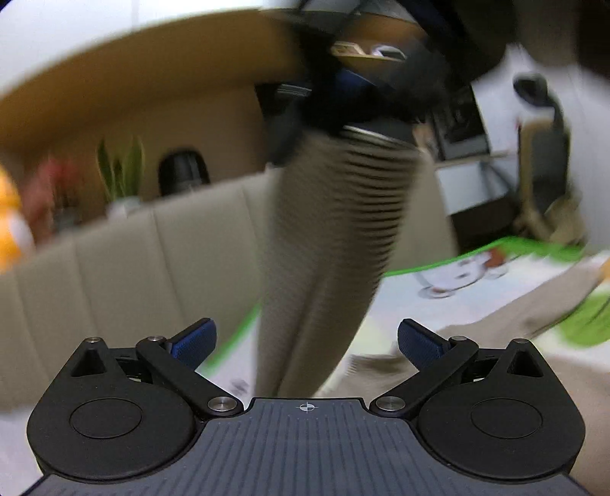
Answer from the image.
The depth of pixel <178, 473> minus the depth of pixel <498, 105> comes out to -0.968m.
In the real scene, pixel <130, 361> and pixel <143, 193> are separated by 1.011m, point to point.
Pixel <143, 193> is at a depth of 0.905m.
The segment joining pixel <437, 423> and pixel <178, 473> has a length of 0.055m.
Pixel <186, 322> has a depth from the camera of 0.487m.
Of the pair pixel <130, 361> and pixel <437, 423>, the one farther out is pixel <130, 361>.
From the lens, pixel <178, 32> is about 0.597m away.
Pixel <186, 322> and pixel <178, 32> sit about 0.814m from each other.
